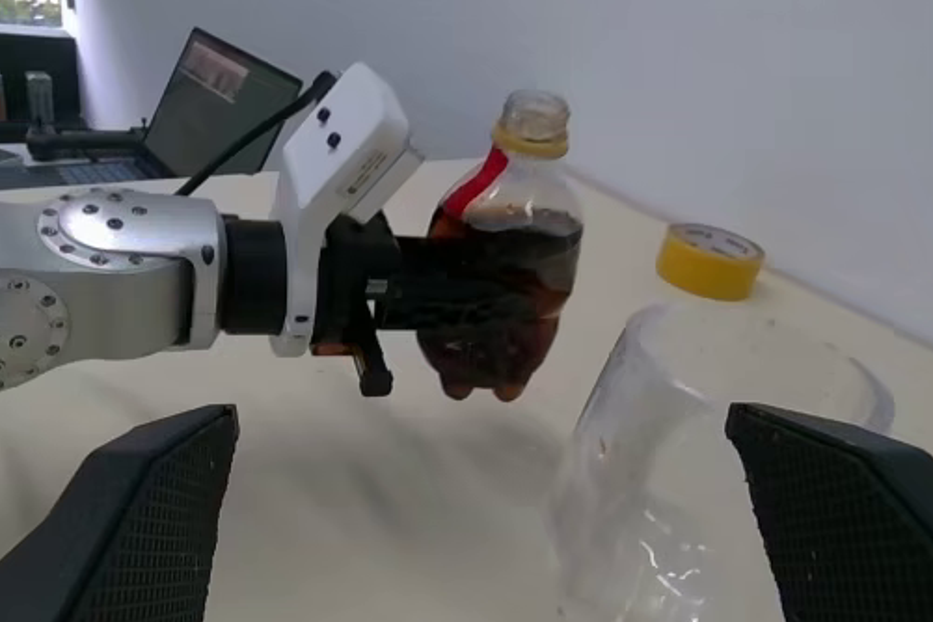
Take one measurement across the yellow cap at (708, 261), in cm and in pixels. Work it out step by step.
True span ~ 8.2 cm
Endpoints: (662, 246), (755, 277)
Apparent span = sqrt((755 - 662)**2 + (277 - 246)**2) = 98 px
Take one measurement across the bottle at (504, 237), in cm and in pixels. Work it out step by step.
True span ~ 13.2 cm
Endpoints: (488, 387), (520, 91)
Apparent span = sqrt((520 - 488)**2 + (387 - 91)**2) = 298 px
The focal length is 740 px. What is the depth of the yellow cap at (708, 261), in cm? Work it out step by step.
Distance = focal length * true span / apparent span = 740 * 8.2 / 98 = 61.9 cm
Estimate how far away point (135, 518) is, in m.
0.069
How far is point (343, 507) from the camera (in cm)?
34.2
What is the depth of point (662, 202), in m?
0.790
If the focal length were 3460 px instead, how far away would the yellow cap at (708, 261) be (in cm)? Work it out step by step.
Distance = focal length * true span / apparent span = 3460 * 8.2 / 98 = 289.5 cm
